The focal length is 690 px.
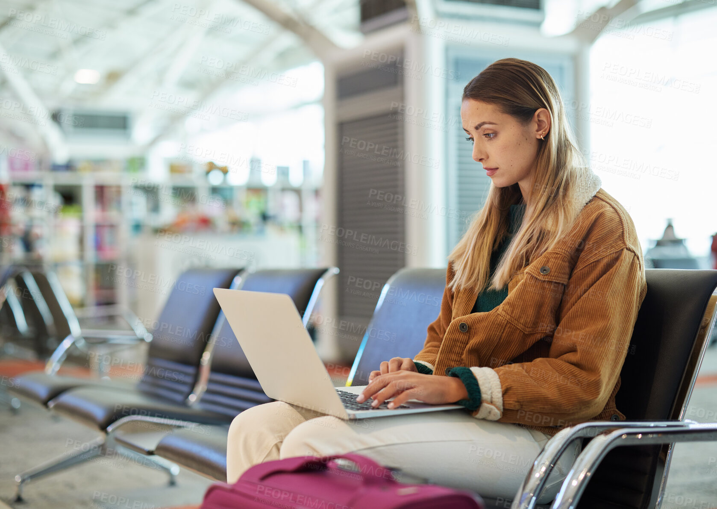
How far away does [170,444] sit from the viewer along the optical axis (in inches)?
68.4

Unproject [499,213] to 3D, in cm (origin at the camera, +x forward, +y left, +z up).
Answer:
(151, -31, 9)

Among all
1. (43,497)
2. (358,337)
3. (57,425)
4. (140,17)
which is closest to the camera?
(43,497)

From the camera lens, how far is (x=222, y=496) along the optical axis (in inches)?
39.1

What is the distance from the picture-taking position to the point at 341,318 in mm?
4598

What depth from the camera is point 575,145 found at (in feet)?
4.52

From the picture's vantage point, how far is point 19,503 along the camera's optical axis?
91.5 inches

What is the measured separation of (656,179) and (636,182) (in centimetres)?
27

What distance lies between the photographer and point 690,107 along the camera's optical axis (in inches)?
221

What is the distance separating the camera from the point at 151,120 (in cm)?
1275

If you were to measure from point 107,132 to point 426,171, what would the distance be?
26.8 ft

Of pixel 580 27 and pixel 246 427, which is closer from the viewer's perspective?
pixel 246 427

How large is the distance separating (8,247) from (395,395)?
22.3 feet

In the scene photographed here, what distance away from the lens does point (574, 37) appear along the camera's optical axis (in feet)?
13.5

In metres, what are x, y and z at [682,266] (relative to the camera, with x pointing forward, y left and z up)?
(4.11, -1.93, -0.07)

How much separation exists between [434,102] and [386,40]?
551 millimetres

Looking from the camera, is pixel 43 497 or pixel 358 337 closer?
pixel 43 497

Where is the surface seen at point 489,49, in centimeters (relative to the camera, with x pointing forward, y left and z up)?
(414, -78, 123)

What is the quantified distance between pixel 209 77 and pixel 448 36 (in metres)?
11.0

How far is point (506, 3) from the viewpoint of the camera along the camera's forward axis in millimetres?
4199

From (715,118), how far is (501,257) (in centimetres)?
501

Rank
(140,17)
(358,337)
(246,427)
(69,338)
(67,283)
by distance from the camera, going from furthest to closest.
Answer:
(140,17)
(67,283)
(358,337)
(69,338)
(246,427)

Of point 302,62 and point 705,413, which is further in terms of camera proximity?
point 302,62
